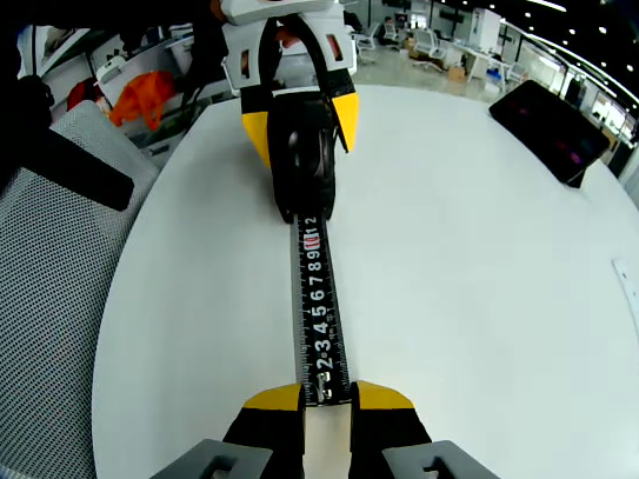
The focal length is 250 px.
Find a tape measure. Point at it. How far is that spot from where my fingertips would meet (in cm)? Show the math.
Where the fingertips would meet: pixel (336, 374), depth ≈ 12.5 cm
Tape measure: pixel (324, 373), depth ≈ 11.6 cm
Forward = object depth - fingertip depth = 11.6 - 12.5 = -0.9 cm
Right of the fingertips ≈ -0.7 cm
Down from the fingertips ≈ -0.5 cm
Distance = √(forward² + right² + down²) = √((-0.9)² + (-0.7)² + (-0.5)²) = 1.2 cm
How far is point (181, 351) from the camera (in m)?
0.136
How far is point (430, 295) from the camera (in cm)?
15.7
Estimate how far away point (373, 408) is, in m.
0.082
